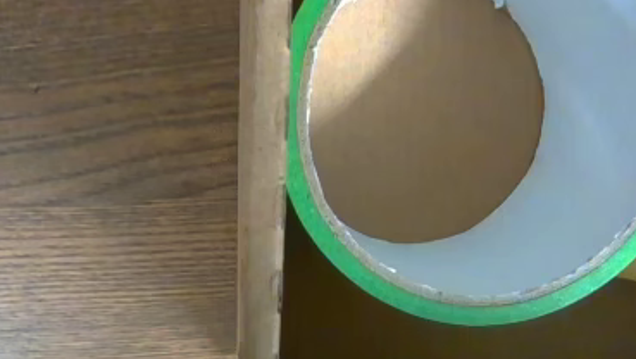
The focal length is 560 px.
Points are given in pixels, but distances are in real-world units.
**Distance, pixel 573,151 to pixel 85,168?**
~13.4 centimetres

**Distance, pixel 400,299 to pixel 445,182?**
~6.2 centimetres

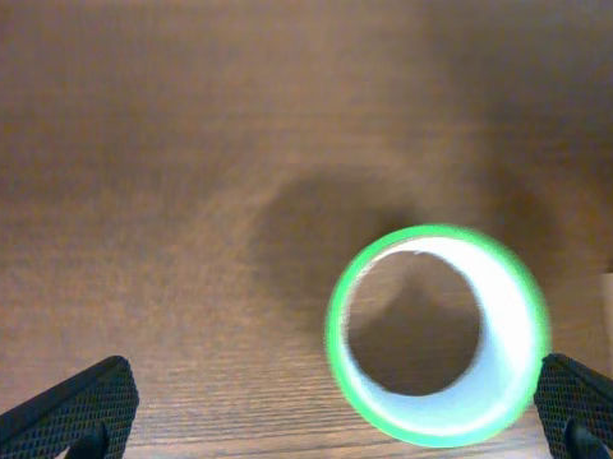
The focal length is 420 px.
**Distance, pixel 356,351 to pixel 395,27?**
~18.4 centimetres

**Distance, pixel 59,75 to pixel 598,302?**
~32.3 centimetres

